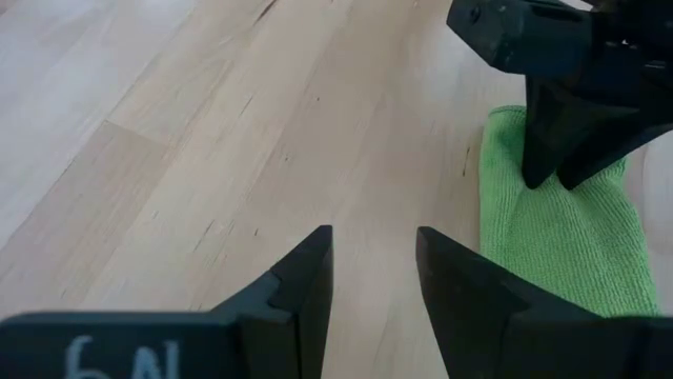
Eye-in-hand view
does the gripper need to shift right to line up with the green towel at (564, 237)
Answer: yep
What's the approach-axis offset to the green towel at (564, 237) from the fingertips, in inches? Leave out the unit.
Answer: 3.3
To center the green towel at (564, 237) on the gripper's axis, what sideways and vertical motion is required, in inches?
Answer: right by 4.9 and down by 1.6
